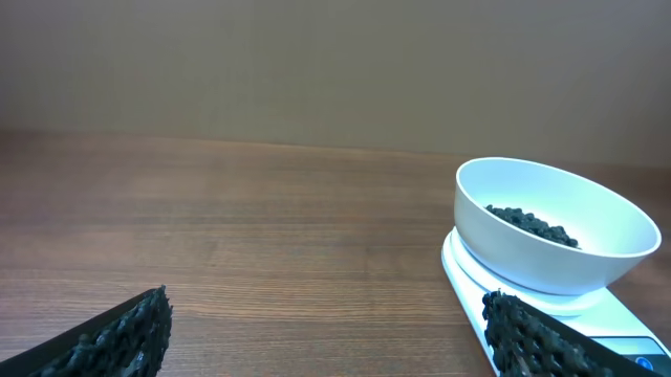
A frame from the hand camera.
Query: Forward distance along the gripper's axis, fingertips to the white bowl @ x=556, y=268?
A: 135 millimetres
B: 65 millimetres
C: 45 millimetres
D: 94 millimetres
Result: A: 135 millimetres
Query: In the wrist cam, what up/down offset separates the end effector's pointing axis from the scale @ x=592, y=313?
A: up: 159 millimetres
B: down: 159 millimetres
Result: B: down: 159 millimetres
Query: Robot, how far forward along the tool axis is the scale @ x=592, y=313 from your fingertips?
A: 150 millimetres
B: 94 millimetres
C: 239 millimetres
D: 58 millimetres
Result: A: 150 millimetres
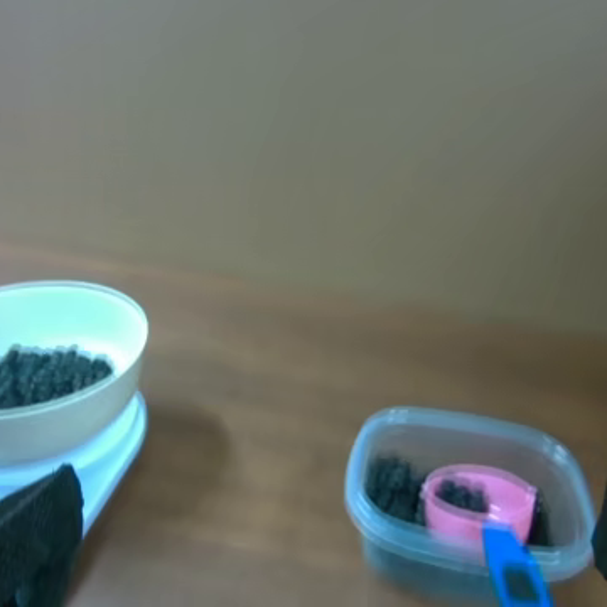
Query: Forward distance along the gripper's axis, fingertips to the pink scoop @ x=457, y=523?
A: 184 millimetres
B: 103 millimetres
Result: A: 184 millimetres
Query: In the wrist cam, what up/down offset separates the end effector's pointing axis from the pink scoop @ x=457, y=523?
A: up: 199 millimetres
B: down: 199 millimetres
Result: B: down: 199 millimetres
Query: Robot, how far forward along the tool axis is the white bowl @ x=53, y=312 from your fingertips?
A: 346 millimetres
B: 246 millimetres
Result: A: 346 millimetres
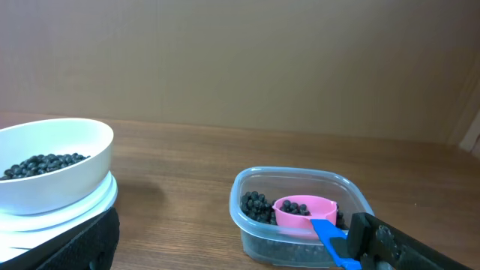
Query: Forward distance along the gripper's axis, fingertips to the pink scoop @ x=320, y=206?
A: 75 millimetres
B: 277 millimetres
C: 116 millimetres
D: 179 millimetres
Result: D: 179 millimetres
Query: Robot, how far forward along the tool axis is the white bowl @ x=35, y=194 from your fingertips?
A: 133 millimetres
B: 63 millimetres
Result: A: 133 millimetres
